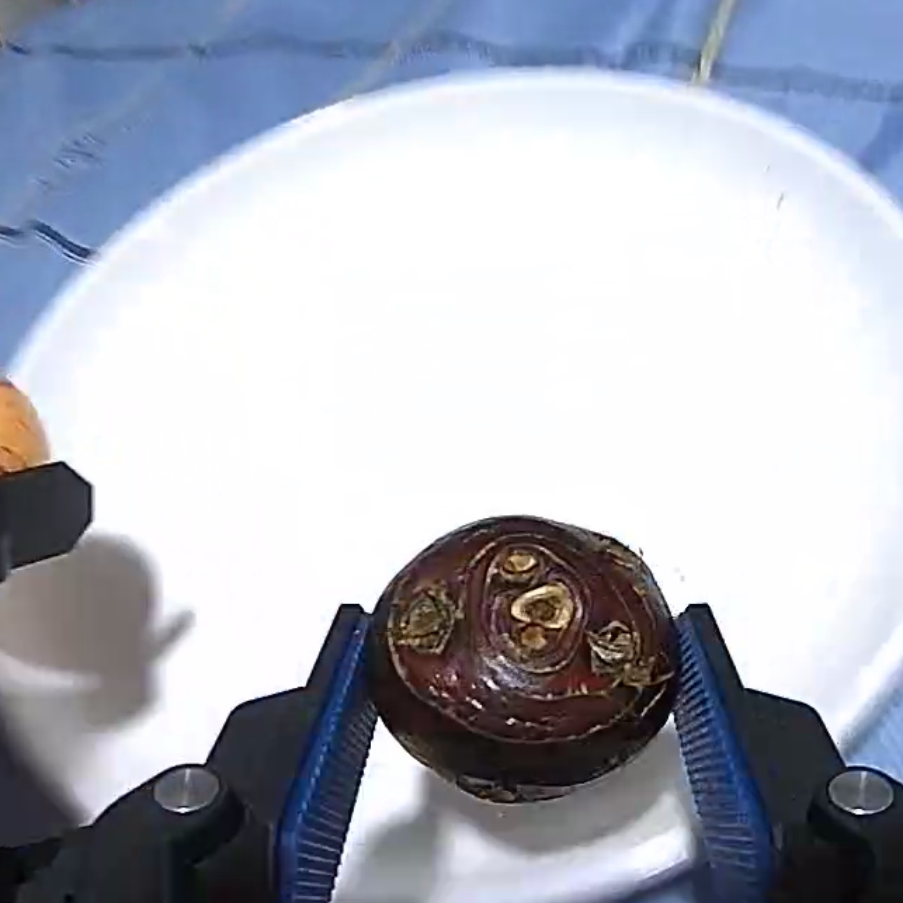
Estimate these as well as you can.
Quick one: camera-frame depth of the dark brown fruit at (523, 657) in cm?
10.5 centimetres

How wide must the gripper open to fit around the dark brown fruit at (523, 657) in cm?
4.1 centimetres

